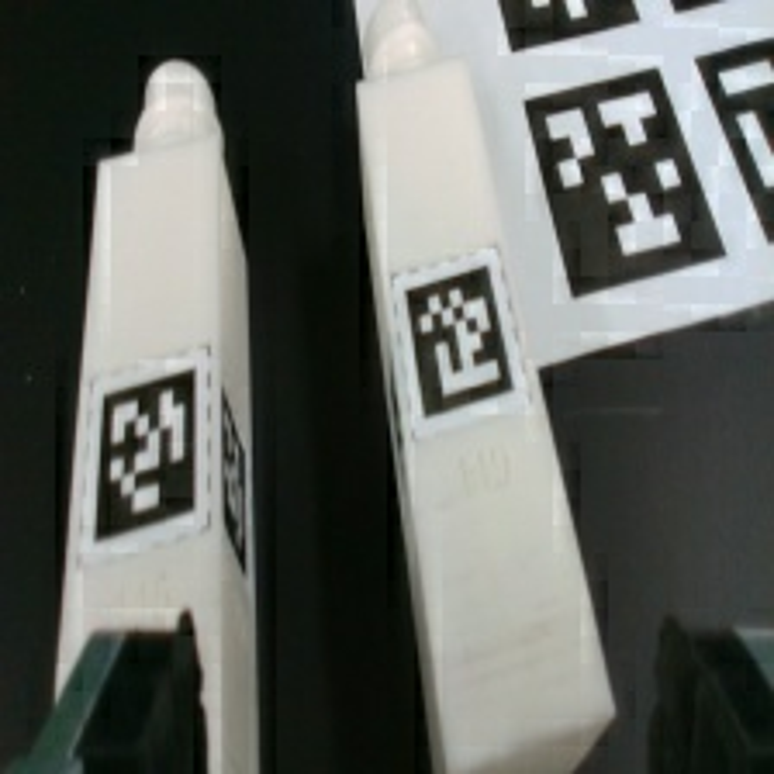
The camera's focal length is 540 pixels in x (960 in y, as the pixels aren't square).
teleop here, will the black-and-white tag at (457, 347) fit between the pads at 4 centimeters open? True or false? True.
